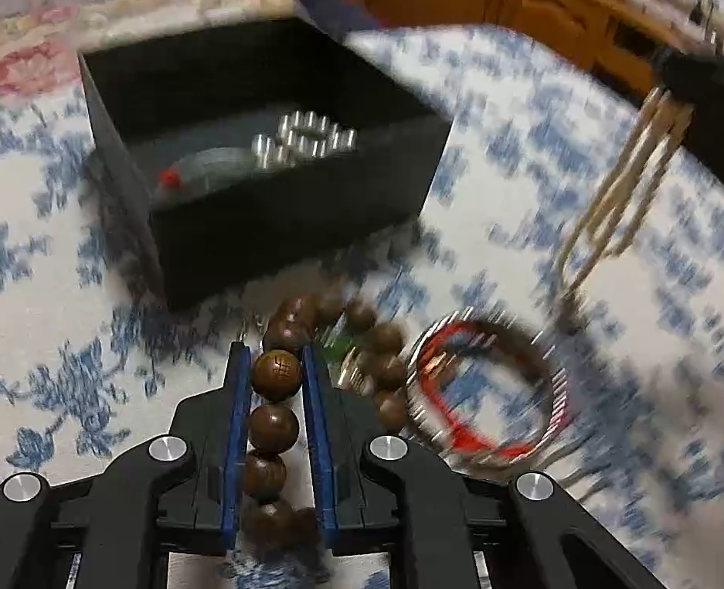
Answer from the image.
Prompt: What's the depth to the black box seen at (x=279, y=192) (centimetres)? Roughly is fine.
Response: 15 cm

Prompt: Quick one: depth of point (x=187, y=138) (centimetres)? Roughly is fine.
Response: 23 cm

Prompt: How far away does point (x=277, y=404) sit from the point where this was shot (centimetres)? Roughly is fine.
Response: 12 cm

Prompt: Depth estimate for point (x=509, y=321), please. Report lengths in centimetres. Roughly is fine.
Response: 18 cm

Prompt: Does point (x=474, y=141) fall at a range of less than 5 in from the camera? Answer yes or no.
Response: no

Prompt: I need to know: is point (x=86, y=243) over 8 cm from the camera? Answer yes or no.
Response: yes

